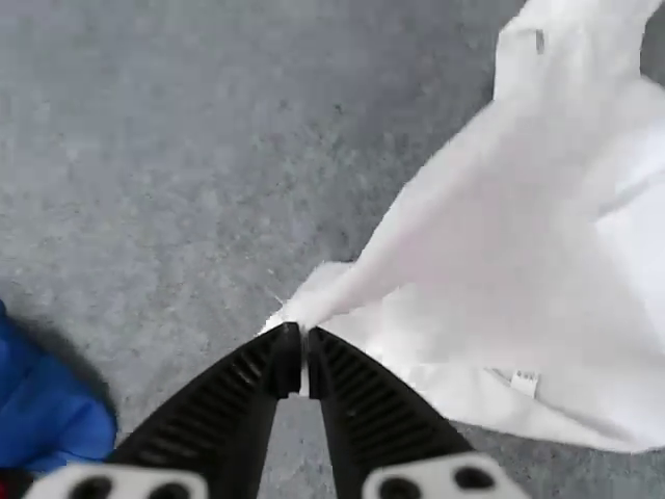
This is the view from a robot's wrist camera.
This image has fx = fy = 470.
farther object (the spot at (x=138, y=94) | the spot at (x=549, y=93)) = The spot at (x=138, y=94).
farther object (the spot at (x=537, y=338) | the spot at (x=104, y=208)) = The spot at (x=104, y=208).
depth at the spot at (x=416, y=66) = 28.2 cm.
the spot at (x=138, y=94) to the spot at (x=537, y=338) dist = 28.1 cm.
